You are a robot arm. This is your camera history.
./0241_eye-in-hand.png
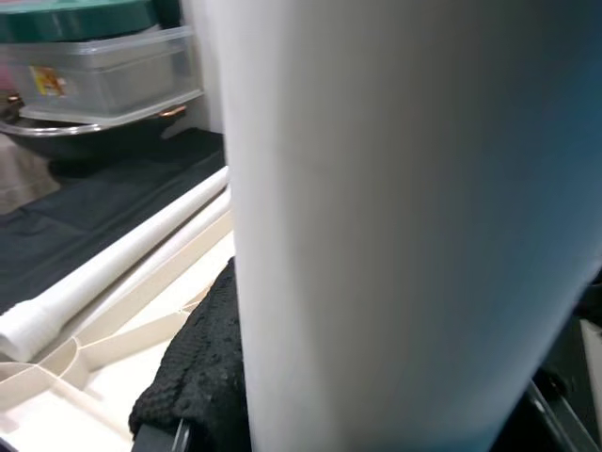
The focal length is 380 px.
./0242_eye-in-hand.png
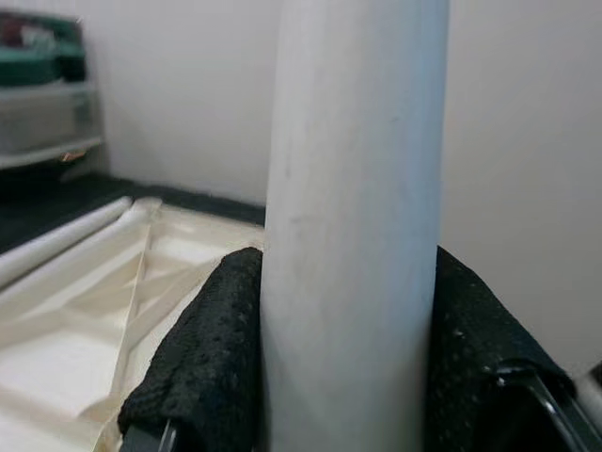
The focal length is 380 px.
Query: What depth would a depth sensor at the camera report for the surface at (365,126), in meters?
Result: 0.061 m
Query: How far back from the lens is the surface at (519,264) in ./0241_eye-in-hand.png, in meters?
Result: 0.047 m
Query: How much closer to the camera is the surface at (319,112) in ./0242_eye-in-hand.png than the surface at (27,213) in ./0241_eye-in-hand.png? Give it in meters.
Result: 0.509 m
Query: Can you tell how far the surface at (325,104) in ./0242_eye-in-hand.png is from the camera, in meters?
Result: 0.063 m
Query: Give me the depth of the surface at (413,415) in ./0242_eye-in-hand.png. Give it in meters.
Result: 0.066 m
